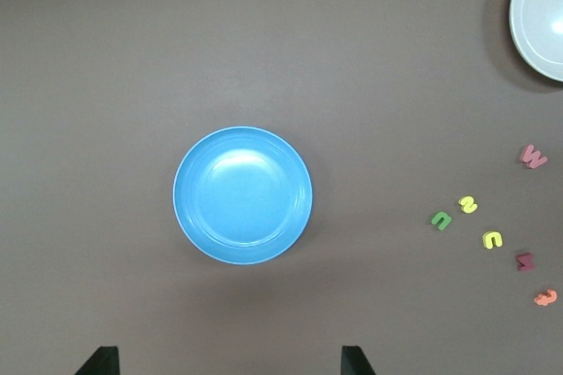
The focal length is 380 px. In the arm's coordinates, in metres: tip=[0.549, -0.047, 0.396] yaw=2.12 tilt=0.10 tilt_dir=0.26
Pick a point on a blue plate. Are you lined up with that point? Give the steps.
Blue plate: at (243, 194)
Going straight down, the gripper lands at: (255, 205)
Gap right in the image ≈ -0.017 m
Gap up in the image ≈ 0.016 m
Image right, in the arm's axes = (cos(yaw), sin(yaw)) = (cos(2.12), sin(2.12)) = (-0.522, 0.853)
Image up, in the arm's axes = (-sin(yaw), cos(yaw)) = (-0.853, -0.522)
Move = gap right × image right + gap up × image up = -0.017 × (-0.522, 0.853) + 0.016 × (-0.853, -0.522) = (-0.005, -0.023) m
New position = tip + move = (0.549, -0.047) + (-0.005, -0.023) = (0.544, -0.070) m
Length of the move = √((-0.005)² + (-0.023)²) = 0.024 m
Lined up (within 0.02 m)? 0.024 ≥ 0.02, so no
